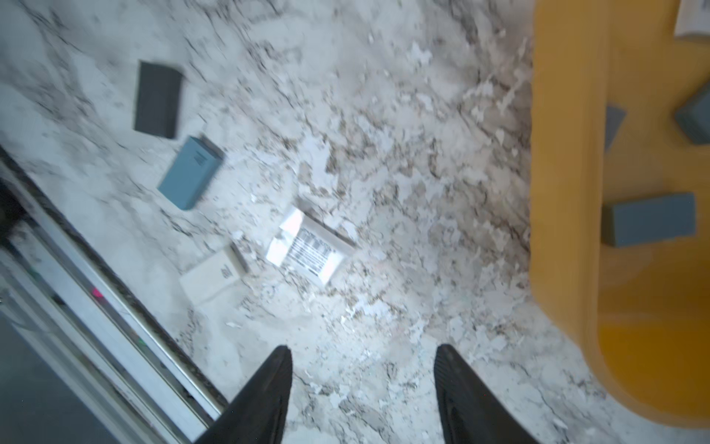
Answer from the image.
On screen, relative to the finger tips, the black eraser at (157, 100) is higher.
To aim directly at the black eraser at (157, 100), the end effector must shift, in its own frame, up.
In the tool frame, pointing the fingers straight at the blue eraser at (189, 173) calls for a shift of 4.7 inches to the left and 1.5 inches up.
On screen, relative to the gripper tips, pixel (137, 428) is lower.
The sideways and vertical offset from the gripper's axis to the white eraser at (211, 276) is 4.2 inches to the left and 1.1 inches down.
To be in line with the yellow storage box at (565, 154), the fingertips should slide 4.0 inches to the right.
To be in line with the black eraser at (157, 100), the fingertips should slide 5.4 inches to the left.
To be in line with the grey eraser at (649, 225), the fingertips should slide 7.0 inches to the right.
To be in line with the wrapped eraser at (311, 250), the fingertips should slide 1.3 inches to the left.
